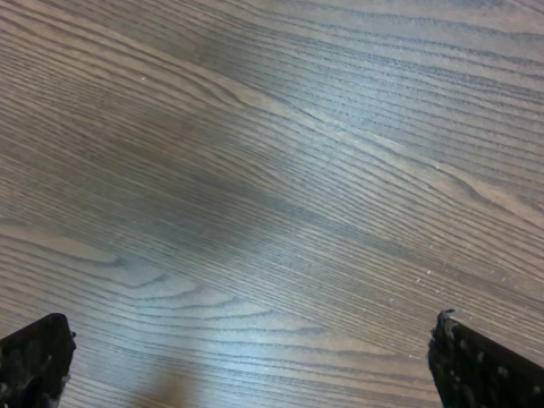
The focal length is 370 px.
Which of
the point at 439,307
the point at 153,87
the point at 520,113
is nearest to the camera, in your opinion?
the point at 153,87

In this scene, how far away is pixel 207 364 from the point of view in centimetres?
32.0

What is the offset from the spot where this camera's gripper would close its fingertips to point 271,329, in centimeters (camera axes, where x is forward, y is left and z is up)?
(22.0, -0.5, -7.3)

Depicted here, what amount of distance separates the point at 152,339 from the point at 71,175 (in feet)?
0.500

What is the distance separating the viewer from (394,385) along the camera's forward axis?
336 mm

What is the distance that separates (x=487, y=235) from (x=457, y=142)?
8.3 centimetres

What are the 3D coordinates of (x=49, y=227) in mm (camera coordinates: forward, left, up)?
(283, 177, -18)

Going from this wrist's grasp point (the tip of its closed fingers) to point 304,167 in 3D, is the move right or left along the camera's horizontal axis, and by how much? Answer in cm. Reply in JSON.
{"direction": "right", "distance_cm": 3.0}

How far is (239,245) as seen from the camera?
296 mm

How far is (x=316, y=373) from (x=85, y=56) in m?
0.318

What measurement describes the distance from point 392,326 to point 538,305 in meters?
0.127

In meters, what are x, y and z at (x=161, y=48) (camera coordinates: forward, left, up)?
(0.258, 0.079, 0.111)

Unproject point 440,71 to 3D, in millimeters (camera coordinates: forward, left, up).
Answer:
(275, -123, 97)

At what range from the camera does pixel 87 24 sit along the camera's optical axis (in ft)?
0.824

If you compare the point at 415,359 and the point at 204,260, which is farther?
the point at 415,359

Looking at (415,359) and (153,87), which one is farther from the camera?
(415,359)

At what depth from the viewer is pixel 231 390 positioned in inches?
12.91

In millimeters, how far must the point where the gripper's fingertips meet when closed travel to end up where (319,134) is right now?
207

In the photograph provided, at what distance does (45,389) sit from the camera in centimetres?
8.2

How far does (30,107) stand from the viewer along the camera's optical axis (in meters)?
0.261

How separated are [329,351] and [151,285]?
6.46 inches

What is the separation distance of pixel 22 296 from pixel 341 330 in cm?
27.1

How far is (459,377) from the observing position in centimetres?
8.4

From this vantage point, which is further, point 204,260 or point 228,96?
point 204,260

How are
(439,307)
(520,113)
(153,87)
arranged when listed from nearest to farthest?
(153,87), (520,113), (439,307)

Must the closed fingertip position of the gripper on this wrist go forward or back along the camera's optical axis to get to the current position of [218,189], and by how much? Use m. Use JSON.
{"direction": "forward", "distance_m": 0.189}

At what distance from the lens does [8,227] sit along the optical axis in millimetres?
281
